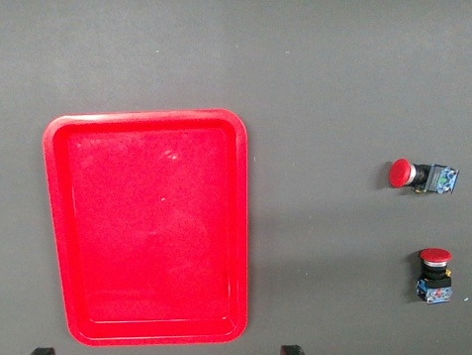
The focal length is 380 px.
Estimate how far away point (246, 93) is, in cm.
50.7
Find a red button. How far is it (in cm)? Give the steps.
Position in the image: (401, 168)
Edge pixels: (400, 159), (400, 186)
Apparent size = 186 − 159 = 27 px
Actual size ≈ 3.8 cm
Distance from the camera = focal length × actual size ÷ apparent size = 380 × 3.8 ÷ 27 = 53.5 cm
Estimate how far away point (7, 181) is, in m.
0.538
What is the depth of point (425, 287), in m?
0.556
